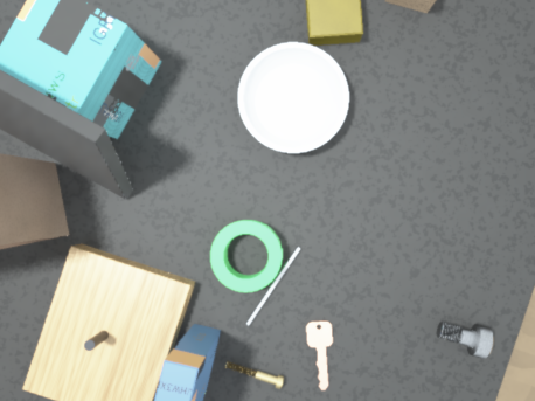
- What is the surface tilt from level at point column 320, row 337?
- 0 deg.
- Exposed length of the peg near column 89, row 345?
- 2.6 cm.
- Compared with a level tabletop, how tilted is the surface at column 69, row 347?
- 0 deg.
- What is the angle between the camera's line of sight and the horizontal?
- 87 deg.
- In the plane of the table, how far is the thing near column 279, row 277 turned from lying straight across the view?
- 56 deg.
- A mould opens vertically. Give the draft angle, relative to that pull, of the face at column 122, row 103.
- 0 deg.
